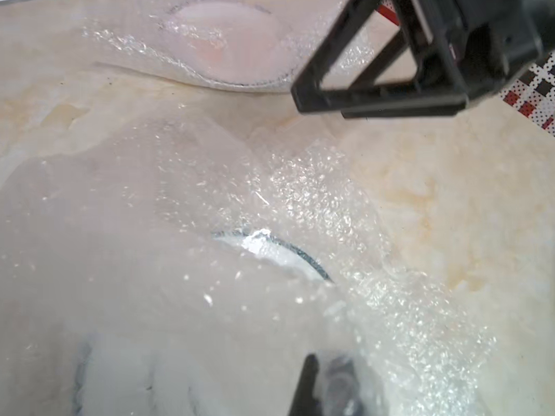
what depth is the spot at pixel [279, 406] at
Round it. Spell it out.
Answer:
Ten inches
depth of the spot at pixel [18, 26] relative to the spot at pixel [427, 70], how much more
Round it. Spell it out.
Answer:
Twelve inches
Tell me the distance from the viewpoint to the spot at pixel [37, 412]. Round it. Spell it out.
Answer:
Ten inches
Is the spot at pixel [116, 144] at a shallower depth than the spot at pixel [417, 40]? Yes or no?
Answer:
No
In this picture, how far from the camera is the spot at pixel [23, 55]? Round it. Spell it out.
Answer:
Sixteen inches
